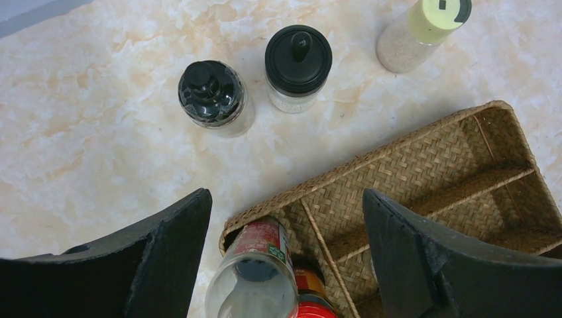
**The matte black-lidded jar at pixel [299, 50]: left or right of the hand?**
Right.

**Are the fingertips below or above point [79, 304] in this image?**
Above.

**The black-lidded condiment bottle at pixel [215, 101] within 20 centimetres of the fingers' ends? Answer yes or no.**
Yes.

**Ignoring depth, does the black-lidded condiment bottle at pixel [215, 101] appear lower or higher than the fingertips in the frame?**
Higher.

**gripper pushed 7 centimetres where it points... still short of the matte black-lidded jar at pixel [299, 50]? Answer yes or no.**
Yes.

